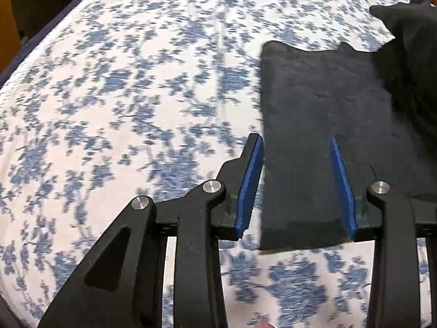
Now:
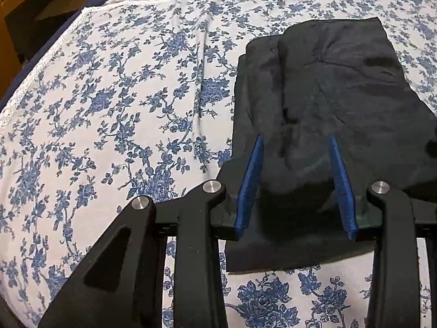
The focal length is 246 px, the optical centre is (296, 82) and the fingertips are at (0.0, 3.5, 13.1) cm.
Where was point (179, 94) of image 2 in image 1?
[200, 80]
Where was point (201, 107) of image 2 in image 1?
[223, 94]
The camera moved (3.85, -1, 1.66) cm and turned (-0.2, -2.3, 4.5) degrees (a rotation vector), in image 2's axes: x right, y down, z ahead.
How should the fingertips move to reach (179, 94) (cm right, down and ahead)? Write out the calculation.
Match in image 1: (200, 80)
Lens distortion: too large to triangulate
Depth ≈ 29.4 cm
Right of the camera ≈ -15.2 cm
Down from the camera ≈ 1.6 cm
Offset = (right, down, depth) − fingertips = (-15.2, 1.6, 29.4) − (0.0, 3.5, 13.1) = (-15.2, -1.9, 16.3) cm
Between the fingers? no
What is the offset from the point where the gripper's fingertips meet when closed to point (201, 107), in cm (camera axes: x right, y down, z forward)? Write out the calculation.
Match in image 1: (223, 94)
Lens distortion: too large to triangulate
Depth ≈ 28.3 cm
Right of the camera ≈ -11.7 cm
Down from the camera ≈ 3.0 cm
Offset = (right, down, depth) − fingertips = (-11.7, 3.0, 28.3) − (0.0, 3.5, 13.1) = (-11.7, -0.5, 15.2) cm
Between the fingers? no
